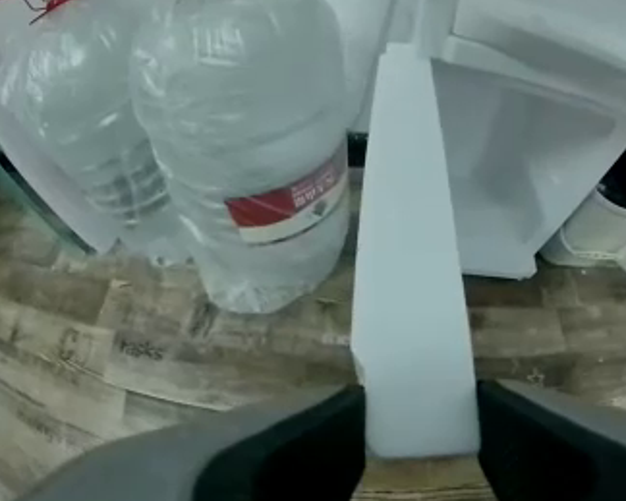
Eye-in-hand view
Find the real distance, not the image one, between the spot at pixel (169, 414) and the spot at pixel (414, 231). I need it in millimetres. 545 millimetres.
Find the real distance, not the image one, between the spot at pixel (321, 175) and the spot at pixel (277, 310). I need it in millimetres. 269 millimetres.
Find the real distance, not the image one, between the spot at pixel (339, 209) and the spot at pixel (221, 358). I need it in millimetres. 321 millimetres.
How much farther into the scene does the spot at pixel (339, 209) lie than the spot at pixel (414, 231)? I need it in millimetres. 339 millimetres.
I'm trying to tell which is farther from the camera, the spot at pixel (321, 175) or the spot at pixel (286, 308). The spot at pixel (286, 308).
Camera distance of the spot at pixel (277, 310)? I need it in millimetres. 534 millimetres.
